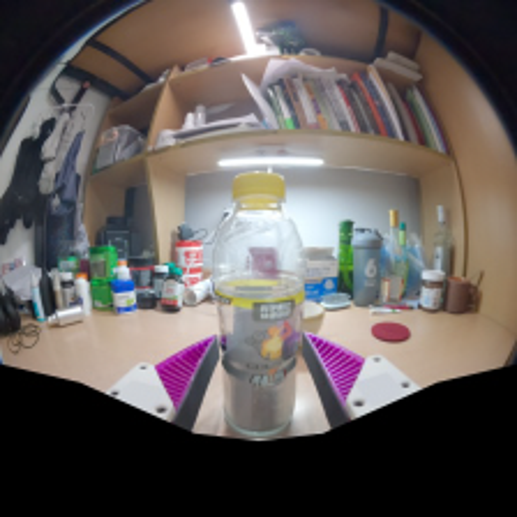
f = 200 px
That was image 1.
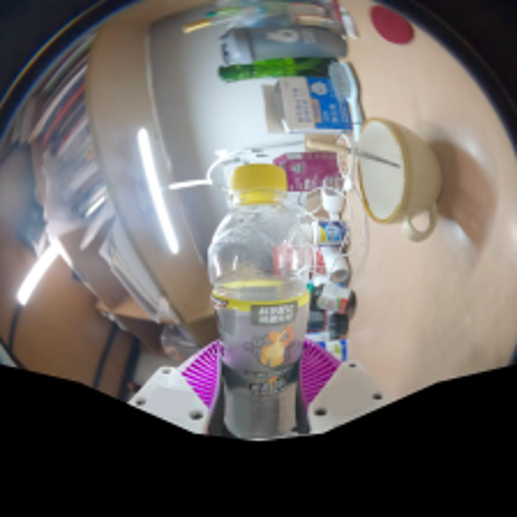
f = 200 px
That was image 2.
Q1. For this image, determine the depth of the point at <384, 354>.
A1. Around 23.9 centimeters.

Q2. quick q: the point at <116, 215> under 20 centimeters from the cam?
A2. Nope.

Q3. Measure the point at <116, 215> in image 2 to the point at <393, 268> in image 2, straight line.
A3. Around 49.7 centimeters.

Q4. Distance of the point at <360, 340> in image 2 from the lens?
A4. Around 34.9 centimeters.

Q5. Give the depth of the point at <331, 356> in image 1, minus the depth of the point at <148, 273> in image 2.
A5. -32.2 centimeters.

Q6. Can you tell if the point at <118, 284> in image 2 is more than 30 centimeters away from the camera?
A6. Yep.

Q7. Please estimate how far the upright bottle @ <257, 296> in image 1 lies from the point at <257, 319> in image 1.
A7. Around 1.6 centimeters.

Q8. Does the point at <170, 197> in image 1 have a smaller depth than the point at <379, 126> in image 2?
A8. Nope.

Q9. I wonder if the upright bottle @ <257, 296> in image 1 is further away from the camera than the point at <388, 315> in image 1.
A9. Nope.

